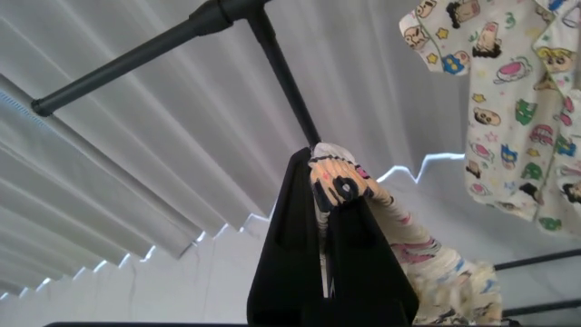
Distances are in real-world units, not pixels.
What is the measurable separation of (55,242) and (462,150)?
2.143m

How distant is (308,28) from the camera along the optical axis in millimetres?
911

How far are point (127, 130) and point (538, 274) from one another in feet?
4.961

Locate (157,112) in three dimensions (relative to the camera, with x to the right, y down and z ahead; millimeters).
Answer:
(-486, -197, 1080)

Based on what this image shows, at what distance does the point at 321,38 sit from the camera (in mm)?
934

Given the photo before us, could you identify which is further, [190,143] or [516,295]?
[190,143]

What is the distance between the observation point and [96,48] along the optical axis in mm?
902

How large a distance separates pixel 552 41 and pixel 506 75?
0.311ft

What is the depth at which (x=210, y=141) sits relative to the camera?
1198mm

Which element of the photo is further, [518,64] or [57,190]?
[57,190]

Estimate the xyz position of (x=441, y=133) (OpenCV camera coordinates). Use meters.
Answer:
(0.652, -0.139, 1.247)

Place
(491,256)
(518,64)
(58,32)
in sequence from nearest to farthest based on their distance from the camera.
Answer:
(518,64) < (58,32) < (491,256)

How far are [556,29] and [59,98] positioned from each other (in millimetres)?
683

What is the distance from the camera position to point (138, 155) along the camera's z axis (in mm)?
1203

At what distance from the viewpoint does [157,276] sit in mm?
1574

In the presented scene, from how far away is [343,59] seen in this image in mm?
992

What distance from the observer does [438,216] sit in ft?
3.909

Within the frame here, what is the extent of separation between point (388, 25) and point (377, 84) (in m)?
0.208

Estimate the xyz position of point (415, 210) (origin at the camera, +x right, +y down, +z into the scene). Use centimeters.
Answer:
(53.8, 19.1, 124.6)

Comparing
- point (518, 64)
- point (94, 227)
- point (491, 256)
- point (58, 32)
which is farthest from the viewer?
point (94, 227)

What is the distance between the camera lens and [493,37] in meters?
0.462

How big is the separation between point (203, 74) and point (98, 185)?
75.3cm

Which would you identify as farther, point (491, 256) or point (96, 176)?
point (96, 176)
